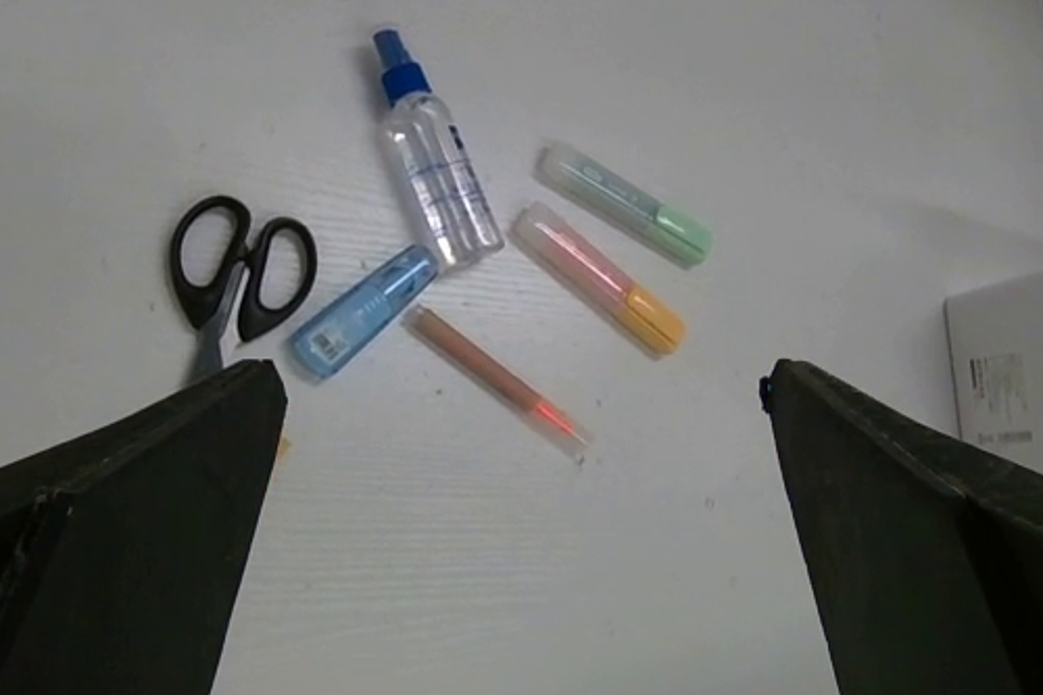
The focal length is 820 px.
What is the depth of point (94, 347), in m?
0.337
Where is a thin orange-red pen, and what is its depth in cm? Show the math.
Position in the image: (451, 343)
Opposite edges: (414, 312), (585, 448)
Size in pixels = sqrt((585 - 414)**2 + (448 - 312)**2) = 218 px
Physical size ~ 11.8 cm
Distance = focal length * physical size / size in pixels = 820 * 11.8 / 218 = 44.4 cm
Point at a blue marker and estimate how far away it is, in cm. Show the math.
Position in the image: (330, 339)
Opposite edges: (302, 364), (427, 250)
Size in pixels = sqrt((427 - 302)**2 + (364 - 250)**2) = 169 px
Physical size ~ 8.3 cm
Distance = focal length * physical size / size in pixels = 820 * 8.3 / 169 = 40.3 cm
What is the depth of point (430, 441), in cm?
39.9
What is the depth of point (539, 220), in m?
0.454
